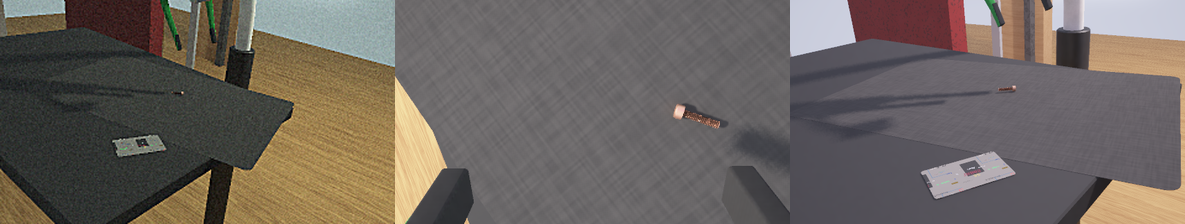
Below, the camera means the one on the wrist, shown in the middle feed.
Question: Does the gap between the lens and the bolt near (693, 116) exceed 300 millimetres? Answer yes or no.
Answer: No

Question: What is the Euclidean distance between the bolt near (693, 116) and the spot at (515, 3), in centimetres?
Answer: About 15.1 centimetres.

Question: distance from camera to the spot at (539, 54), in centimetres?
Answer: 22.7 centimetres.

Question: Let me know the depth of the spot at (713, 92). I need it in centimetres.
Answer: The depth is 20.9 centimetres.

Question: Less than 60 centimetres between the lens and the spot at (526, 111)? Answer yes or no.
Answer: Yes

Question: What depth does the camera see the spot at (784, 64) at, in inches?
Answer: Somewhere near 7.9 inches.

